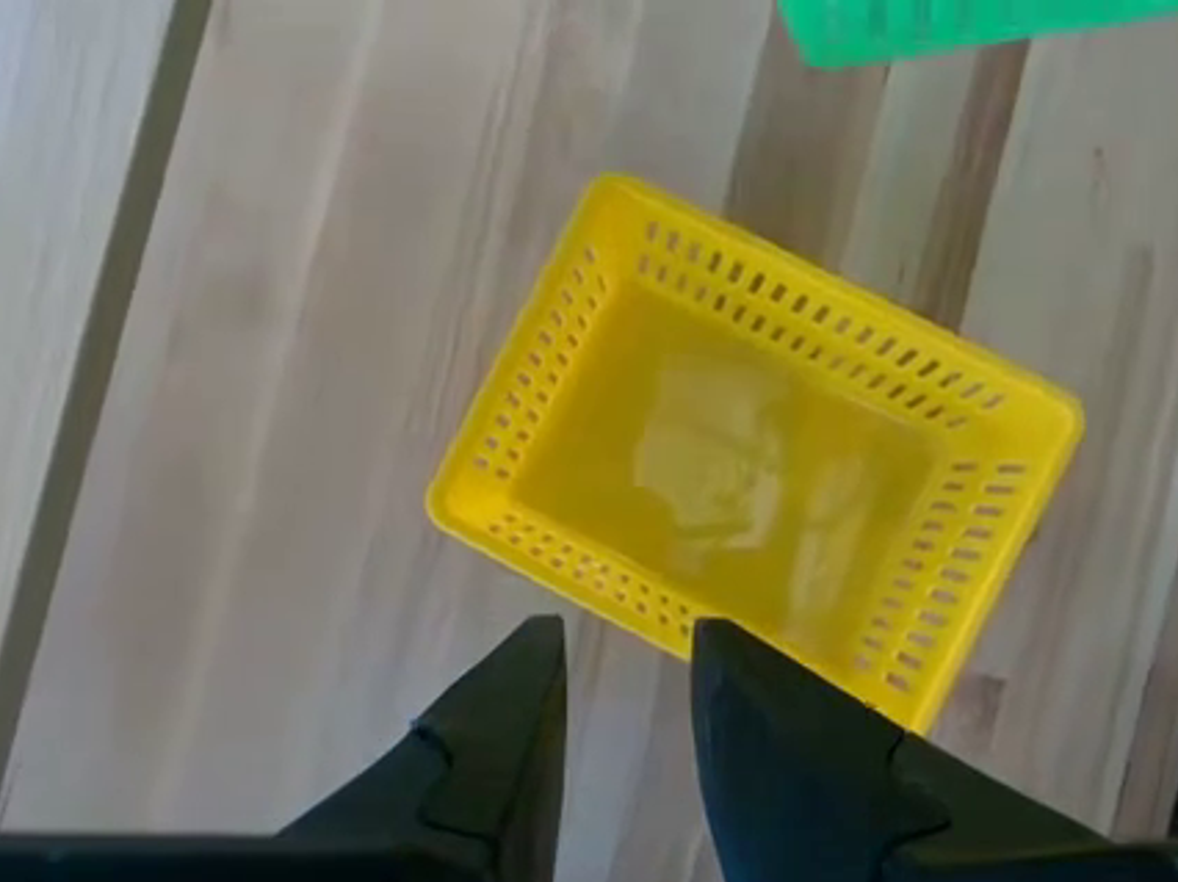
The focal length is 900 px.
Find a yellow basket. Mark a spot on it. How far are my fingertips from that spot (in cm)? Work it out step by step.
Where the fingertips would meet: pixel (645, 662), depth ≈ 11.0 cm
Yellow basket: pixel (750, 454), depth ≈ 30.5 cm
Ahead = object depth − fingertip depth = 30.5 − 11.0 = 19.5 cm
Right of the fingertips ≈ 5.4 cm
Down from the fingertips ≈ -3.6 cm
Distance = √(ahead² + right² + down²) = √(19.5² + 5.4² + (-3.6)²) = 20.6 cm
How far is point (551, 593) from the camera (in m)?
0.31
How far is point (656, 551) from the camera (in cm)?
30.6
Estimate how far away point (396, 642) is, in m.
0.31
